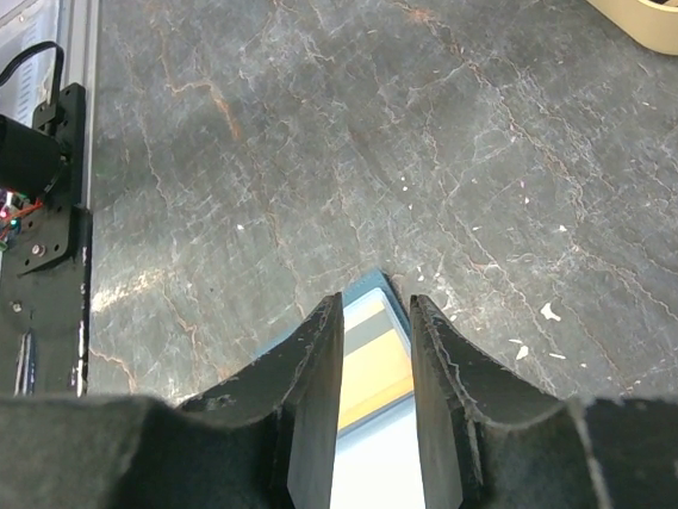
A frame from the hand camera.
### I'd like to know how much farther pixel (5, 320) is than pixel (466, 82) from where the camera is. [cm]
Roughly 16.6 cm.

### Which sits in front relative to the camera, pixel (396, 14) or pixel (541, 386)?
Pixel (541, 386).

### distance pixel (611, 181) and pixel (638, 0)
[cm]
Roughly 8.9 cm.

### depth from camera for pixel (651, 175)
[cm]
Roughly 25.3 cm.

